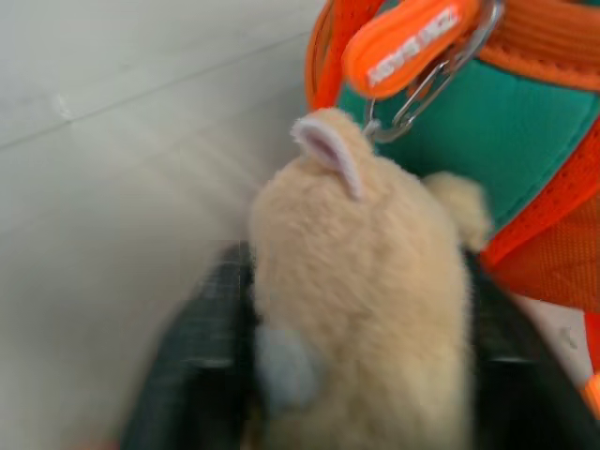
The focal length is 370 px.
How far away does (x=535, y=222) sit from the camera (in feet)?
0.310

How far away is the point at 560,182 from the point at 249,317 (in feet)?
0.260

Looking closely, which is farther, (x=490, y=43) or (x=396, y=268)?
(x=490, y=43)

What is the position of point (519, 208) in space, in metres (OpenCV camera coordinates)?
(0.056, -0.005, 0.094)

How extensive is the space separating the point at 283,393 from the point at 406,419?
0.76 inches

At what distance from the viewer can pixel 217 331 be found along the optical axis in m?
0.061

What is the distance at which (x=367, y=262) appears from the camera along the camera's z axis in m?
0.058

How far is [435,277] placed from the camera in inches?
2.38

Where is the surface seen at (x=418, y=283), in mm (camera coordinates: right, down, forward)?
(19, 9, 58)

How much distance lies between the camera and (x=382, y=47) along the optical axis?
0.232 feet

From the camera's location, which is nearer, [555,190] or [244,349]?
[244,349]

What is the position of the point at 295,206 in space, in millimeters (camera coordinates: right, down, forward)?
(-1, -3, 66)

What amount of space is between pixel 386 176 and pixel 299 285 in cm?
2.6

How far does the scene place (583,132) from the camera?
7.9cm

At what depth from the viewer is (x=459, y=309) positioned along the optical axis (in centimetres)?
6.1

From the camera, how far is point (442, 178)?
0.274 ft

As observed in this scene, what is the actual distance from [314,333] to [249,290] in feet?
0.052

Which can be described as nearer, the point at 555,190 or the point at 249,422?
the point at 249,422

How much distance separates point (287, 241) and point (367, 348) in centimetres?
2.2

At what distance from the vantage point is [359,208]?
0.205ft
